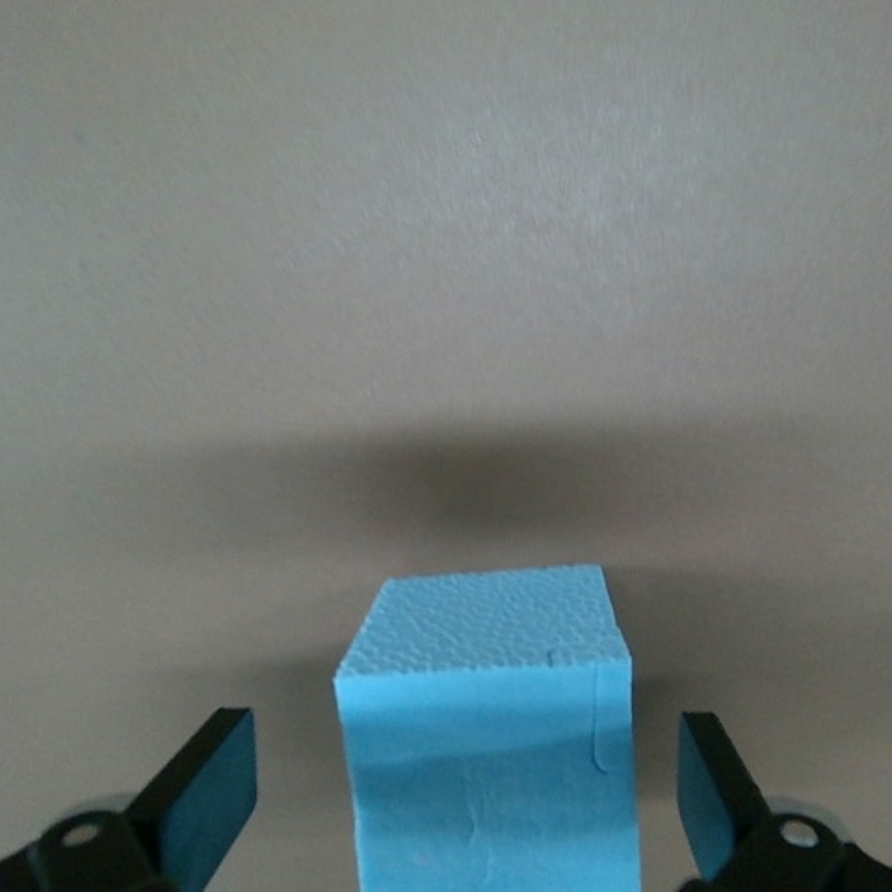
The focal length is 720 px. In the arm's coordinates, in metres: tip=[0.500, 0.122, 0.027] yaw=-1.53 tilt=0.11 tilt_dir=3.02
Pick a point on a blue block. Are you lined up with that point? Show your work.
Blue block: pixel (485, 734)
Going straight down, the gripper lands at: (469, 726)
Gap right in the image ≈ 0.006 m
Gap up in the image ≈ 0.014 m
Image right, in the arm's axes = (cos(yaw), sin(yaw)) = (cos(-1.53), sin(-1.53)) = (0.041, -0.999)
Image up, in the arm's axes = (-sin(yaw), cos(yaw)) = (0.999, 0.041)
Move = gap right * image right + gap up * image up = 0.006 * (0.041, -0.999) + 0.014 * (0.999, 0.041) = (0.014, -0.005) m
Target = tip + move = (0.500, 0.122) + (0.014, -0.005) = (0.514, 0.117) m
Length of the move = sqrt(0.014^2 + (-0.005)^2) = 0.015 m
Lined up (within 0.02 m)? 0.015 < 0.02, so yes
